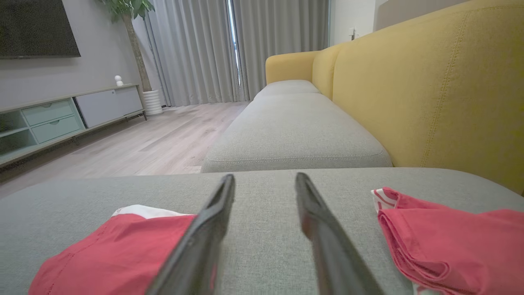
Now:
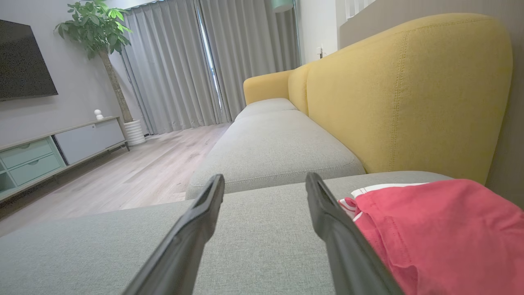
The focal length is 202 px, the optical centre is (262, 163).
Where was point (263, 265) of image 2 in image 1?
[286, 250]
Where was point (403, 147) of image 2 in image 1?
[441, 142]
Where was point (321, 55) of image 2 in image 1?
[353, 37]
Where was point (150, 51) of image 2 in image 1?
[173, 19]
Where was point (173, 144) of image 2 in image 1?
[189, 117]
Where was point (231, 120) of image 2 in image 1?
[249, 99]
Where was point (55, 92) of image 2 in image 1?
[77, 54]
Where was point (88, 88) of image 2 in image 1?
[110, 53]
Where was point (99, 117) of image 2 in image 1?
[119, 83]
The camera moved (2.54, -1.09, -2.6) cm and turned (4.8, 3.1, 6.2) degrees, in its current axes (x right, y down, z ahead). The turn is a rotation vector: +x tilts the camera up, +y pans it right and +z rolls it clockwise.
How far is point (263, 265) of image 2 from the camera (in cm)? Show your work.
Same point in image 1: (286, 250)
Lens distortion: small
With the camera's turn undone = (286, 250) rotated by (-4.8, -3.1, -6.2) degrees = (286, 268)
Disparity in x = 286 - 263 = 23 px
Pixels from centre = 286 - 262 = 24 px
Depth = (focal length × move right - pixels from centre × move ahead) / disparity = (202 × 2.54 - 24 × (-2.6)) / 23 = (513.08 - (-62.4)) / 23 = 575.48 / 23 = 25.0 cm
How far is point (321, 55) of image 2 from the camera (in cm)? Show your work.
Same point in image 1: (353, 37)
Lens distortion: small
With the camera's turn undone = (353, 37) rotated by (-4.8, -3.1, -6.2) degrees = (324, 54)
Disparity in x = 324 - 321 = 3 px, too small to triangulate
Depth by eye ≈ 203.4 cm
